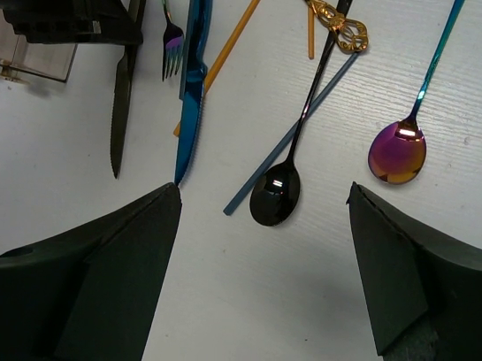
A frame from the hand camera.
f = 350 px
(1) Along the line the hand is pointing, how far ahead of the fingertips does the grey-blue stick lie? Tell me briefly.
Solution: The grey-blue stick: 11.3 centimeters.
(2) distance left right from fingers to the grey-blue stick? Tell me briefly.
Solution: My estimate is 0.9 centimeters to the right.
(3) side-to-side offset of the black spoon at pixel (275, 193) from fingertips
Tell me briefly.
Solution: From here, 0.3 centimeters to the right.
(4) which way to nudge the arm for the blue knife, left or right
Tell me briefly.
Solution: The blue knife? left.
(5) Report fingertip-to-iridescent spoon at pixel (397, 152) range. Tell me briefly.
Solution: approx 13.7 centimeters
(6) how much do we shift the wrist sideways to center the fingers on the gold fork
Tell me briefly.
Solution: 6.4 centimeters to the right or so.
